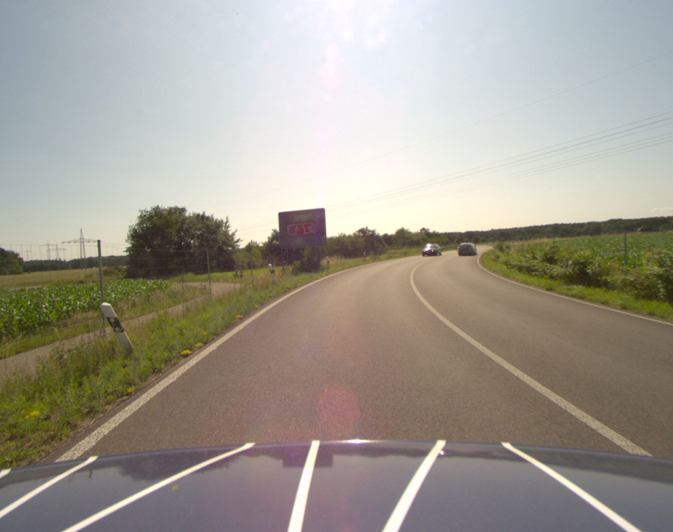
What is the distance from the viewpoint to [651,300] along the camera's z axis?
34.1ft

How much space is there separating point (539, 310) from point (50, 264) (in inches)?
417

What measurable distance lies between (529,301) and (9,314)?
16389 millimetres

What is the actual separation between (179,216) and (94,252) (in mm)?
42938

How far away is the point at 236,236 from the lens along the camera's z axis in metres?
57.6

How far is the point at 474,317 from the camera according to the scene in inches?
355

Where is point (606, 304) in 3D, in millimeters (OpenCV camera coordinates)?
(7249, 1027, 10479)

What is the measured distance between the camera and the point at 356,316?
918 cm

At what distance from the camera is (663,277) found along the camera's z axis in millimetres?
9432

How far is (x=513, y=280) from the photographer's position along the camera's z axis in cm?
1731

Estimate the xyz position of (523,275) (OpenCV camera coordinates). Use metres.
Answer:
(9.14, 0.42, 18.85)

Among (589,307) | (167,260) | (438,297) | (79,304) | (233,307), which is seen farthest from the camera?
(167,260)

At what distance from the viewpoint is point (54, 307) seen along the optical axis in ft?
42.2

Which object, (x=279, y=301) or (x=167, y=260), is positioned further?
(x=167, y=260)

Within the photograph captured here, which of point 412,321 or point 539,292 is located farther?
point 539,292

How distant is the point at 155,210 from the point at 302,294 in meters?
37.8

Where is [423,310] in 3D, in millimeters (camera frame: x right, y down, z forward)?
(2253, 1166, 9964)

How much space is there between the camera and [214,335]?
6938 mm

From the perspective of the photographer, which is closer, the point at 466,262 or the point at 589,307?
the point at 589,307

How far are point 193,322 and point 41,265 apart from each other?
3.72m

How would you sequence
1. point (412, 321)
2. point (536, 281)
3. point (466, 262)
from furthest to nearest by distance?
point (466, 262), point (536, 281), point (412, 321)

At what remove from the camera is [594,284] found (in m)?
13.3

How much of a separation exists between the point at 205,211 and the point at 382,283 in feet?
135
